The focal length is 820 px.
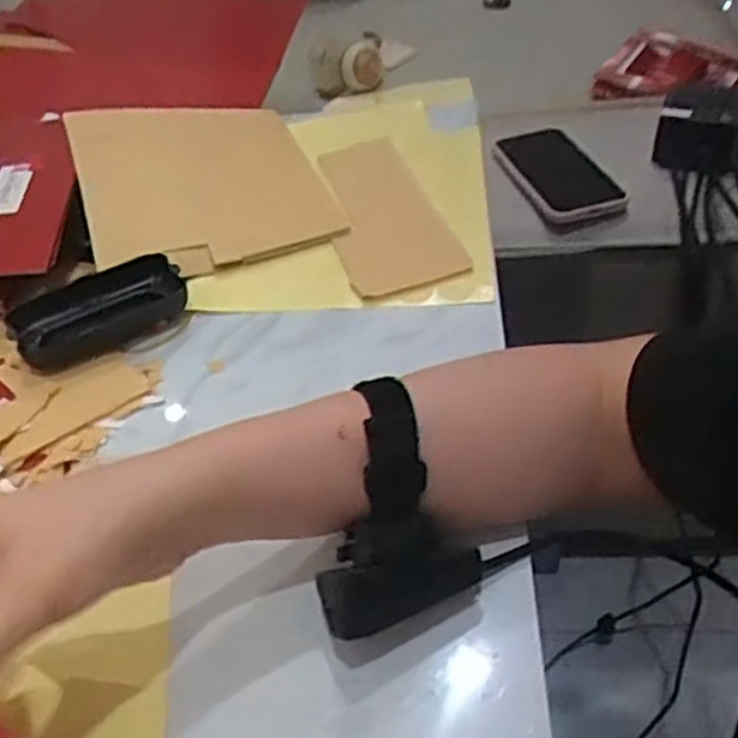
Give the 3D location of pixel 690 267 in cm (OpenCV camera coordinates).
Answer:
(27.3, -8.7, 70.3)

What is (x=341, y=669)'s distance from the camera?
36.6 cm

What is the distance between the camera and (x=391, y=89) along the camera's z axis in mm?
1325

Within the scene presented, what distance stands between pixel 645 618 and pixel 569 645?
0.095 metres

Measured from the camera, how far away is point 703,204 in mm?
711

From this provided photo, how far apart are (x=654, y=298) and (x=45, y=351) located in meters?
0.496

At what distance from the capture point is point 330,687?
36.2cm

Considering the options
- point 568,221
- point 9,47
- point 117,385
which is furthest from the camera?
point 9,47

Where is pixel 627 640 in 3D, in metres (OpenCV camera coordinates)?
(0.308, 0.323, 0.981)

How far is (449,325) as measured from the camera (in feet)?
1.723

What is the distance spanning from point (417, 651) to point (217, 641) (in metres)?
0.093

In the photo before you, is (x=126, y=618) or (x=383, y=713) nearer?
(x=383, y=713)

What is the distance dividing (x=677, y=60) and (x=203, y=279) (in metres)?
1.018

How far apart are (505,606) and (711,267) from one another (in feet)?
1.438

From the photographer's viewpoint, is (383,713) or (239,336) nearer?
(383,713)

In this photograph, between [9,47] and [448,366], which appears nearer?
[448,366]

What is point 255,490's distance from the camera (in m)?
0.343

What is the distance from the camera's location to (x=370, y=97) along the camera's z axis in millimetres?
1245

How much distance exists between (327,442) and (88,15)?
3.227ft

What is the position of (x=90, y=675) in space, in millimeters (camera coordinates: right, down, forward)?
(-128, 141, 374)

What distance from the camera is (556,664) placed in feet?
3.206

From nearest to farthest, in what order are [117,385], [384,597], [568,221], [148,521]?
[148,521] → [384,597] → [117,385] → [568,221]

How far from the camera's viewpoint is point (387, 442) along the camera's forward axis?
35.7 cm
